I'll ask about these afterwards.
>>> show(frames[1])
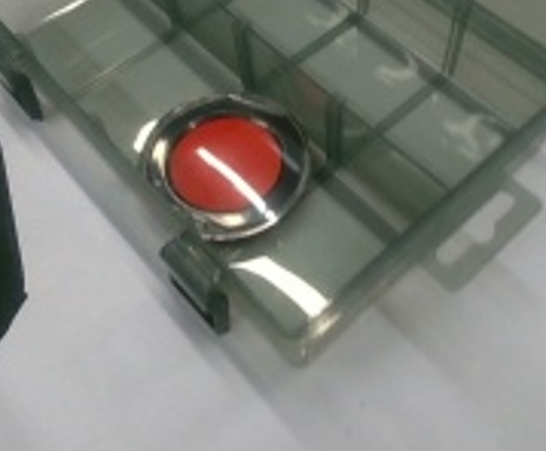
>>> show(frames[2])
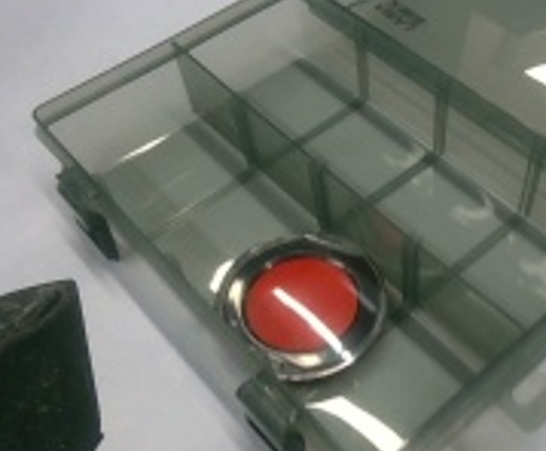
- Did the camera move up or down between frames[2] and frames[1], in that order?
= down
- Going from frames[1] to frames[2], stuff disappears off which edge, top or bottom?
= bottom
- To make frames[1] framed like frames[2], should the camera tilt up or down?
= up
